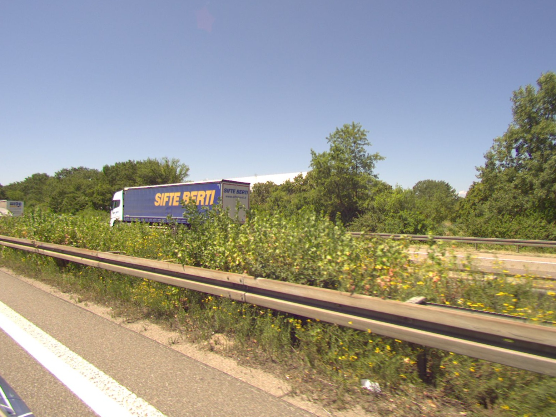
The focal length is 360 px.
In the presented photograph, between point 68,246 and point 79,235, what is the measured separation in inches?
12.5

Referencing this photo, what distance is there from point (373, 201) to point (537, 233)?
37.5 ft

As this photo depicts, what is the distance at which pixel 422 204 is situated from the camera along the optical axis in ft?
86.0

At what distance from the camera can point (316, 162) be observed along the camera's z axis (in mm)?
30279

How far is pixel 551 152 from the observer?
2076cm

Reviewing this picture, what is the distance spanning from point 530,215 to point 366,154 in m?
13.0

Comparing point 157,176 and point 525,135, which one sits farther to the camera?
point 157,176

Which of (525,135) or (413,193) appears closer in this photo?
(525,135)

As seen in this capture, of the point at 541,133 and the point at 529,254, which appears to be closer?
the point at 529,254

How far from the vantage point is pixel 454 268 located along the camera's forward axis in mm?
3257

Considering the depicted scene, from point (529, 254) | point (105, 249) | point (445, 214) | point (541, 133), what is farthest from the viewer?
point (445, 214)

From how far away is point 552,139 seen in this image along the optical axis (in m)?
22.2

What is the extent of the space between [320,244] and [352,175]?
2497cm

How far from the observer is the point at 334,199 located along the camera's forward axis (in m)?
28.3

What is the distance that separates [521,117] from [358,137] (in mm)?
11383

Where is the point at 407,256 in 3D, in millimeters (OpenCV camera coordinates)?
(1226, 437, 3374)

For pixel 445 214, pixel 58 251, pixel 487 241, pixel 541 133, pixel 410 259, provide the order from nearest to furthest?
pixel 410 259 → pixel 58 251 → pixel 487 241 → pixel 541 133 → pixel 445 214

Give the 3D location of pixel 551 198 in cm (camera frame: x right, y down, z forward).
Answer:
(1567, -54, 2041)

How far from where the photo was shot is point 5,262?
10.2 meters

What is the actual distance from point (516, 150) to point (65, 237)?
81.3 feet

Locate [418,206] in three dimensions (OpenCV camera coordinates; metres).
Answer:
(10.10, -0.15, 25.54)

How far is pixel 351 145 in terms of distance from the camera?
2918 cm

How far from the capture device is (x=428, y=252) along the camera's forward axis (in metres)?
3.88
